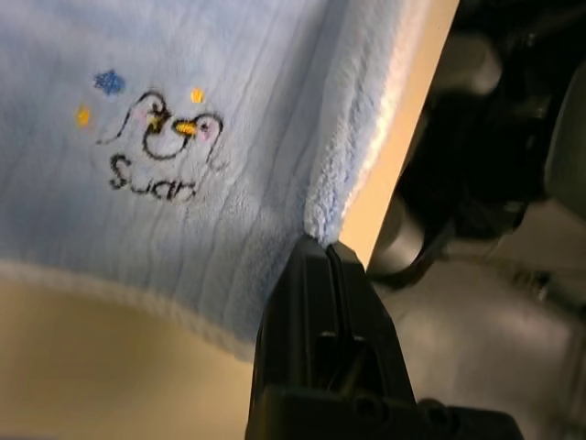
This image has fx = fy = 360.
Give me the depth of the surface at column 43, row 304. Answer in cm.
13.9 cm
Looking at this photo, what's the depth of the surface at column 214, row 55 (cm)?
15.7 cm
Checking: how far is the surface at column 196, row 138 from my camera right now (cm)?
15.6 cm
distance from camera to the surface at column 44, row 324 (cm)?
13.9 cm
